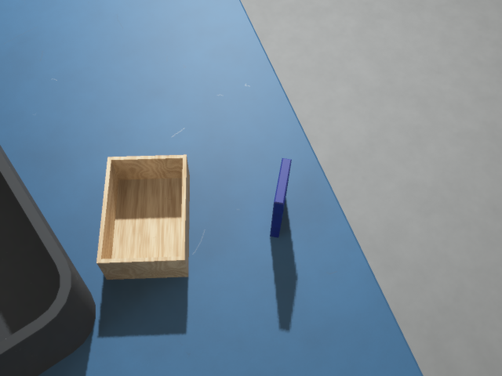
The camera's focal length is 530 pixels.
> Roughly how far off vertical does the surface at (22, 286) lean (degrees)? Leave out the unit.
90
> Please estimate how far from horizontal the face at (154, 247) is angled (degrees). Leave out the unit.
0
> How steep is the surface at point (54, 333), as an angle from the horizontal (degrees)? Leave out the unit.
90
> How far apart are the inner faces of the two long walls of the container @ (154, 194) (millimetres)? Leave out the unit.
55
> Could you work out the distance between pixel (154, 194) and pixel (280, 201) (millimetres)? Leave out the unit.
116
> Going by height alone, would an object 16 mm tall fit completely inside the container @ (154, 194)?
yes
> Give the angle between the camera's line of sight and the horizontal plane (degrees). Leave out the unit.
60
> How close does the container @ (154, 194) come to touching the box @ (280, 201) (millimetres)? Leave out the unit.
63
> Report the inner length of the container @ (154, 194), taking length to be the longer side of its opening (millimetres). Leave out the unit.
82
